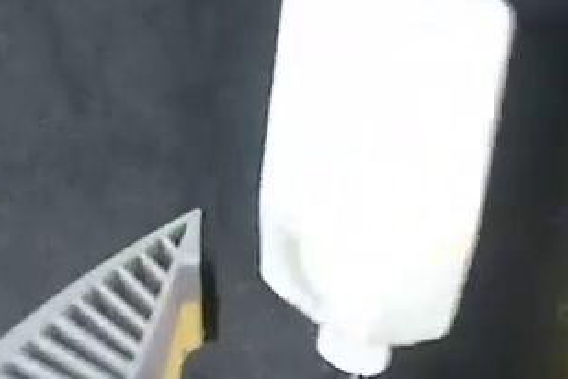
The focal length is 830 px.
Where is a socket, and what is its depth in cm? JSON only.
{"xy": [385, 138], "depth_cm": 10.9}
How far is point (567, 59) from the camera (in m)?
0.132
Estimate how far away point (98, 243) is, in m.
0.145
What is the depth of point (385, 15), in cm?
10.9
